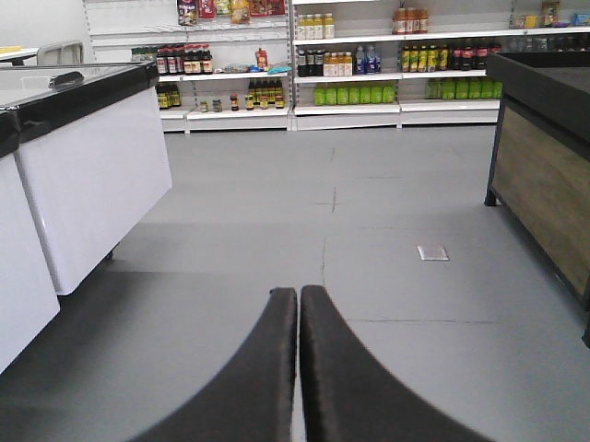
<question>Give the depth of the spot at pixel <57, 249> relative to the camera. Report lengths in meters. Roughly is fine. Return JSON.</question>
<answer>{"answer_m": 1.2}</answer>
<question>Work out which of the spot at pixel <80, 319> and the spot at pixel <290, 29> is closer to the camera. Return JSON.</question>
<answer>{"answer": "spot at pixel <80, 319>"}</answer>
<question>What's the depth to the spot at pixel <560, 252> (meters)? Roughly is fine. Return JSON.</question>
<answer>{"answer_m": 1.6}</answer>
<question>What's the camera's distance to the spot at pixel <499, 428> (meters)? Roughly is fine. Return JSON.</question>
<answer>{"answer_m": 1.2}</answer>
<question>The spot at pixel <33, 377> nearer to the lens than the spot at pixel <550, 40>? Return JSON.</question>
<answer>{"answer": true}</answer>
